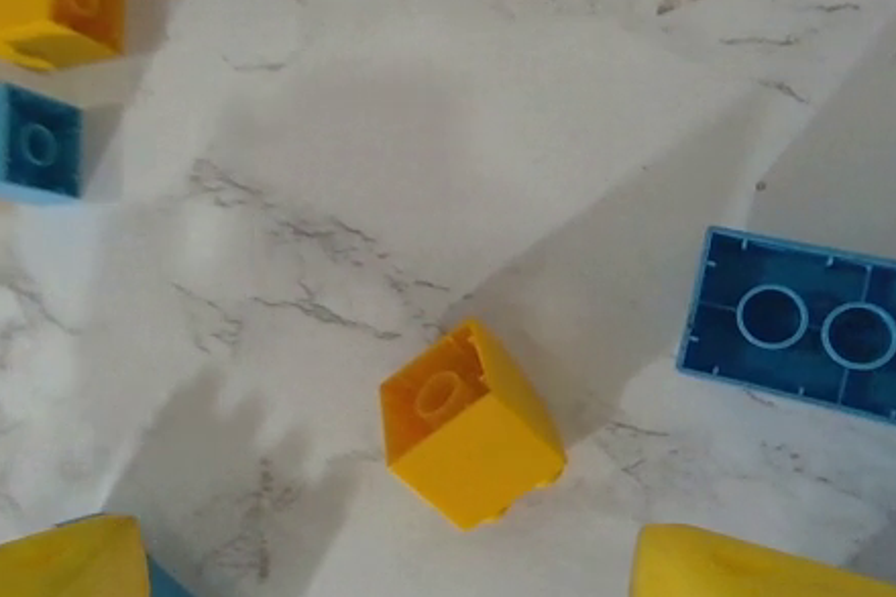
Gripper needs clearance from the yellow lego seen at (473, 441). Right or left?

Left

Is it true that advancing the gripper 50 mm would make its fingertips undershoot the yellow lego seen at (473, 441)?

Yes

